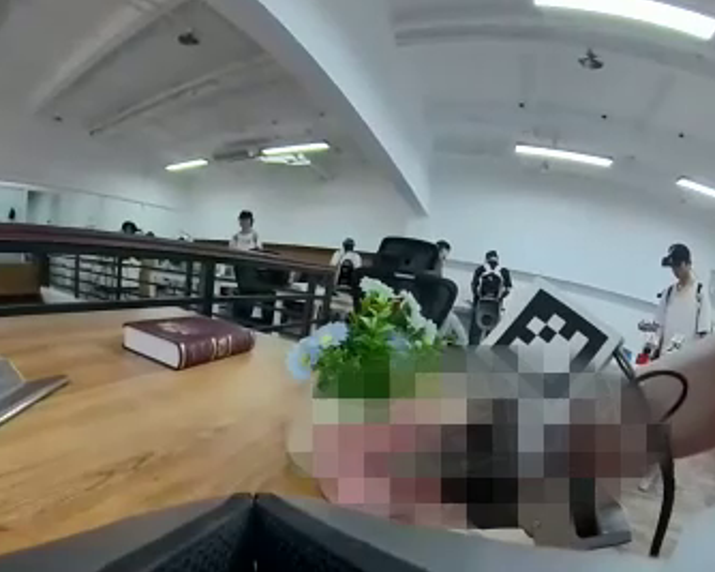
I want to know how far the point @ column 3, row 395 is from the spot at column 80, row 399.
9.0 cm
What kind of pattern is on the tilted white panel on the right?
black and white square marker pattern
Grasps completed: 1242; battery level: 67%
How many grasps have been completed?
1242 grasps
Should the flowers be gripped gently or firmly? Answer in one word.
Gently
what depth is the dark red book @ column 187, row 341 at
45.3 cm
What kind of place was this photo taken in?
It is a large indoor room with white walls and ceiling lights, where several people are standing in the background.
